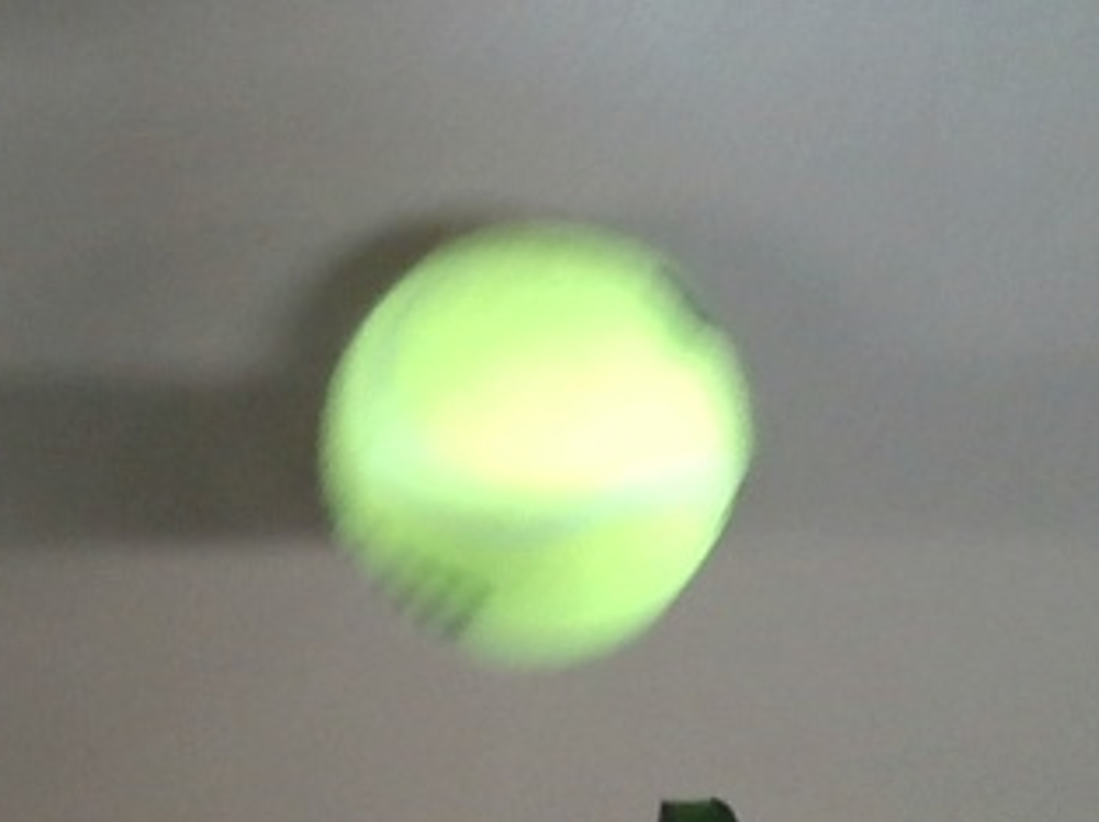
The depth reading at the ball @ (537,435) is 20 cm.
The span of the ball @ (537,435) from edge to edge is 6 cm.
